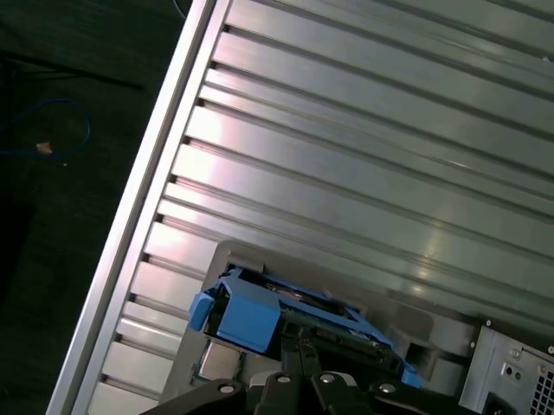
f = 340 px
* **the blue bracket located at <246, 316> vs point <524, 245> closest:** the blue bracket located at <246, 316>
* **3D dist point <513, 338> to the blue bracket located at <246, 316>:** 258 mm
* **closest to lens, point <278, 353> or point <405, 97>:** point <278, 353>
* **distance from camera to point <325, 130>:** 333 mm
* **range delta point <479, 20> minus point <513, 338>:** 46 mm
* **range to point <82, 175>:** 1139 mm
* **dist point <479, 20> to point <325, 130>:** 190 mm
